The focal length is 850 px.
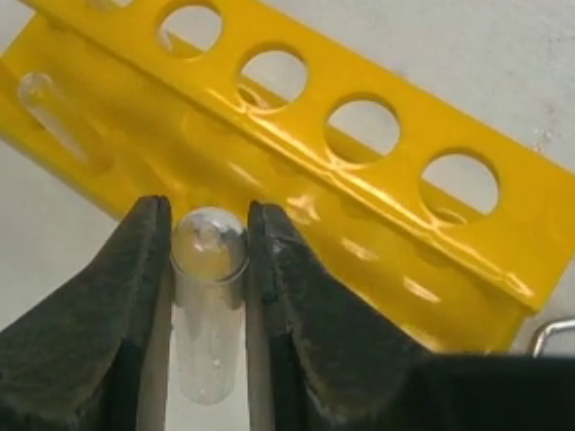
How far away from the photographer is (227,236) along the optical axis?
0.418 ft

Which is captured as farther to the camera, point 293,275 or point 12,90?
point 12,90

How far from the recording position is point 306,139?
0.245 m

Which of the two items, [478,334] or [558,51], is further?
[558,51]

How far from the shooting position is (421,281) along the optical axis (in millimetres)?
296

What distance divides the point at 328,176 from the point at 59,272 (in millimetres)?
145

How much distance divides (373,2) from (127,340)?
0.292m

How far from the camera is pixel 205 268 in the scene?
127 mm

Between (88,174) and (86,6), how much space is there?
8.7 cm

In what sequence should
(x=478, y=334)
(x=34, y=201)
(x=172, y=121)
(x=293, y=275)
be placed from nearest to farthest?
(x=293, y=275) < (x=478, y=334) < (x=172, y=121) < (x=34, y=201)

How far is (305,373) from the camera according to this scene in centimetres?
7.7

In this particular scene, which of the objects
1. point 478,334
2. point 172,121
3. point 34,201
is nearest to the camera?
point 478,334

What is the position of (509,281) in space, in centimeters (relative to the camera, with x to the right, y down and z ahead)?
(5.7, 1.7, 22.9)

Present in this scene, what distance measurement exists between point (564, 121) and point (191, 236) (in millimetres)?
243

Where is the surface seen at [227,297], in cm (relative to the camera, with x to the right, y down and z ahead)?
(-0.9, 1.2, 13.2)

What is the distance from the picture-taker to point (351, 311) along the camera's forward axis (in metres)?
0.097

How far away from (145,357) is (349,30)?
283 mm

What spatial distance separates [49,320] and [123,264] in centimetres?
2.0

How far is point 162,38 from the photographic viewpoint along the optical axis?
26.6cm

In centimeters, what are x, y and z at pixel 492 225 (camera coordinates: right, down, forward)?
(5.4, 0.2, 23.4)

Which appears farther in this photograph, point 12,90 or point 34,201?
point 34,201

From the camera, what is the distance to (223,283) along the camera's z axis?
12.8 cm

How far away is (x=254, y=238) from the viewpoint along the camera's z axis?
0.410ft
